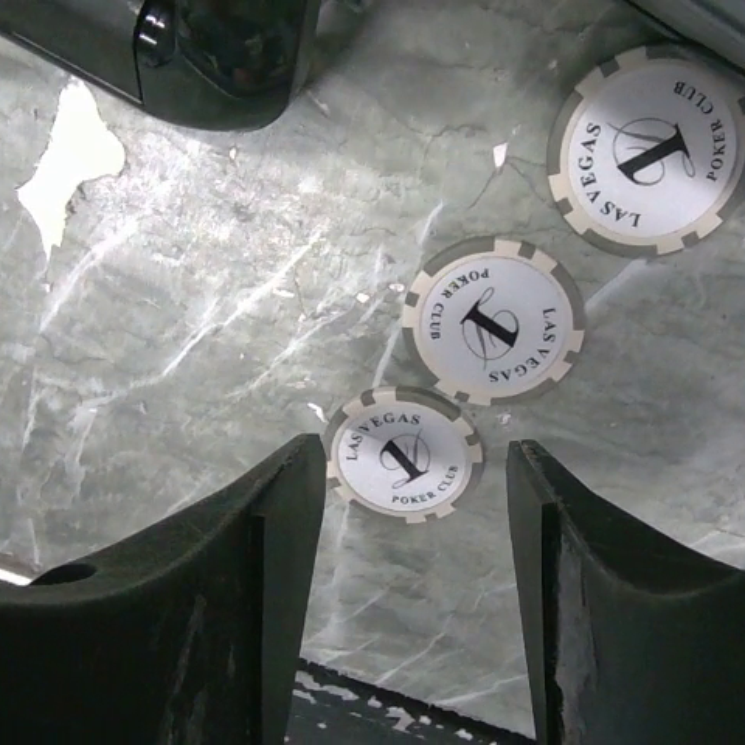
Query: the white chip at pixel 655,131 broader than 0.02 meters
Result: Yes.
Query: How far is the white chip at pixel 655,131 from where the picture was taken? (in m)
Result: That's 0.127 meters.
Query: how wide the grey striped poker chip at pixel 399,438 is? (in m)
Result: About 0.039 meters, judging by the image.
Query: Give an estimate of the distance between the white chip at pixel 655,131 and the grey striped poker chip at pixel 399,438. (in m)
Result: 0.090 meters
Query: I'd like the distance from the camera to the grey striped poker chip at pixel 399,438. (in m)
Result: Estimated at 0.167 meters.
